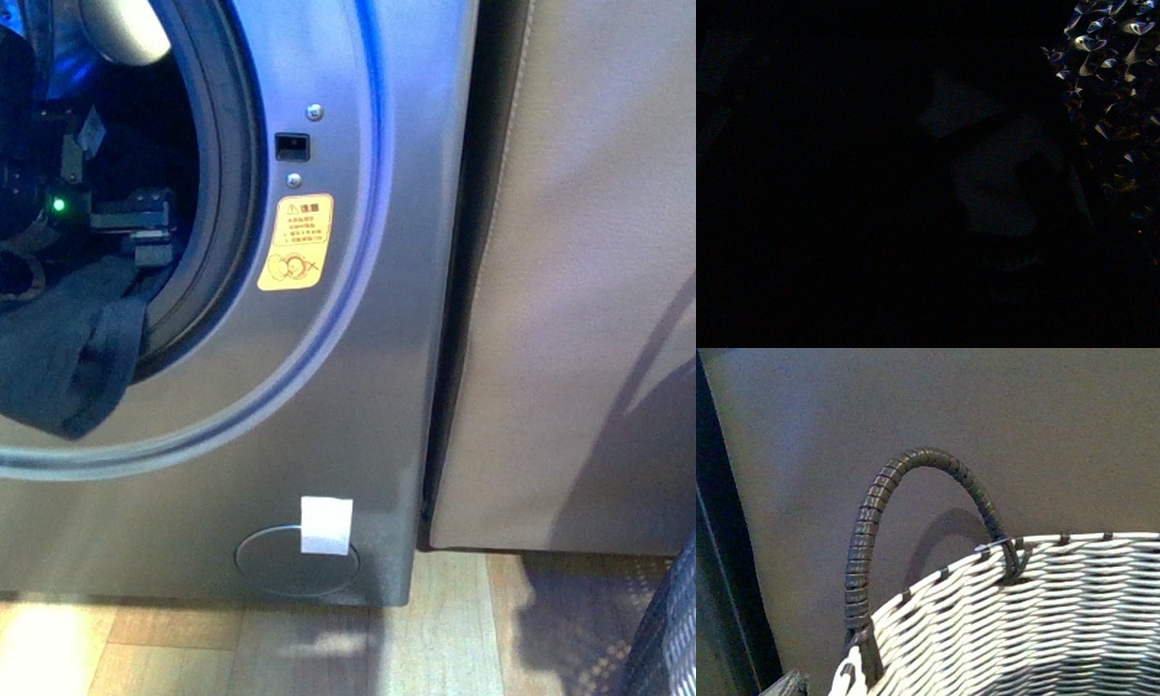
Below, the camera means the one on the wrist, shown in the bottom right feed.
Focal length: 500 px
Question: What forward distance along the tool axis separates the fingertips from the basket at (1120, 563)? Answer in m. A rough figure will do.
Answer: 0.25 m along the approach axis.

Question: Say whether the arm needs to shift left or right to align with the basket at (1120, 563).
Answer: For the basket at (1120, 563), it's right.

